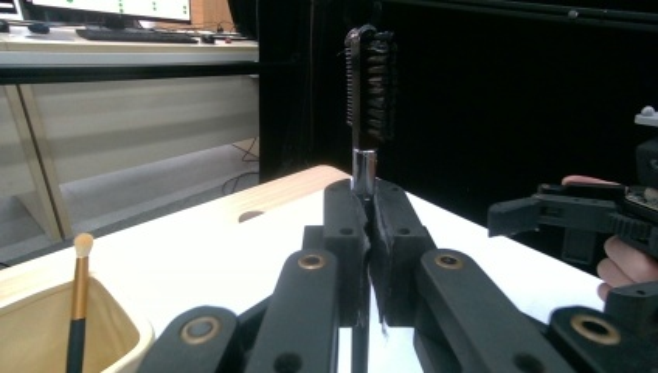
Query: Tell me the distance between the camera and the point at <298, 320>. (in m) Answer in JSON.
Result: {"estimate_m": 0.05}
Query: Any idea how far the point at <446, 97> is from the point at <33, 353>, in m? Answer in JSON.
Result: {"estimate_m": 1.25}
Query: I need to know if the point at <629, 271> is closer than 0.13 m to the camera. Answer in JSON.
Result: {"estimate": false}
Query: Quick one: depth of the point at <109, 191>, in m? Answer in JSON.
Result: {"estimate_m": 1.63}
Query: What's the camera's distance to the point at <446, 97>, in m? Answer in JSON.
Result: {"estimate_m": 1.21}
